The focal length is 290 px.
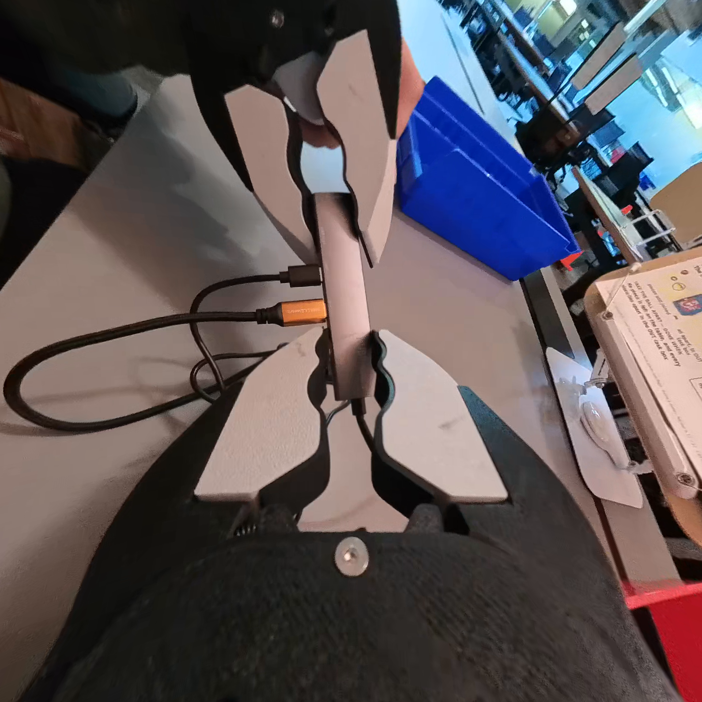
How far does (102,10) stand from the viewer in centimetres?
18.6

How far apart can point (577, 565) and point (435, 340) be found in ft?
0.973

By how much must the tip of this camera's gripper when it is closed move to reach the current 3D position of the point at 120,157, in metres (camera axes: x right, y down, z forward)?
(-0.175, -0.139, 0.079)

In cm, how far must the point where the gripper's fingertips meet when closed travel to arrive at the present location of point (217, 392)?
10.4

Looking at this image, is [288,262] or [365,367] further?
[288,262]

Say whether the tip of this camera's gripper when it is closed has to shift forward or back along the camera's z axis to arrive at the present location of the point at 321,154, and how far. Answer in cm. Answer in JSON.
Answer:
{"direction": "forward", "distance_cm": 22.7}

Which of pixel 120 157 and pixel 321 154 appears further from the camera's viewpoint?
pixel 321 154

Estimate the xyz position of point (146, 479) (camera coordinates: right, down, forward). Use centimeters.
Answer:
(-4.6, 2.9, 6.6)

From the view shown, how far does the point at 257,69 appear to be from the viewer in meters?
0.131

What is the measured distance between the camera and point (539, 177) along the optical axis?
561 millimetres

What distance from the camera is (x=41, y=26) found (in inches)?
7.76

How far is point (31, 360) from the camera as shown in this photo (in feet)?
0.395

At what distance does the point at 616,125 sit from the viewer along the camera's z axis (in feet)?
15.306

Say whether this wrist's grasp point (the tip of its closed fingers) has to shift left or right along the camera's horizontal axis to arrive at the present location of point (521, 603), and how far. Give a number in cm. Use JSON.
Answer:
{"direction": "right", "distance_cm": 2.6}

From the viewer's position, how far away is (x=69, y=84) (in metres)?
0.252

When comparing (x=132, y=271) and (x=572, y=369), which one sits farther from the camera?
(x=572, y=369)

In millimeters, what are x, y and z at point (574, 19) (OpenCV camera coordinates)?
(3365, -5002, 4440)

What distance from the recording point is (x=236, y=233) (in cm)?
25.1

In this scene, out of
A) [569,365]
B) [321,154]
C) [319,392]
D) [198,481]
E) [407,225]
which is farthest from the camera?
[569,365]

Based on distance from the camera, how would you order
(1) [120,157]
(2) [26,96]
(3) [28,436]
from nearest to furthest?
(3) [28,436]
(1) [120,157]
(2) [26,96]

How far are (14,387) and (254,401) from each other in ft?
0.405

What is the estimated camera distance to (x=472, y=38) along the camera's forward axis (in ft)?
13.114

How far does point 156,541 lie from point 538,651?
0.065m

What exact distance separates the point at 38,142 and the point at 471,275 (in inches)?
38.87

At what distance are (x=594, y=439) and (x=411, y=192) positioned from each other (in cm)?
44.1

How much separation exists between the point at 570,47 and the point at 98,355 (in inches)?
281.99

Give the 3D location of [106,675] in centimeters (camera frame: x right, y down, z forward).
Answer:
(-3.2, 4.2, 3.8)
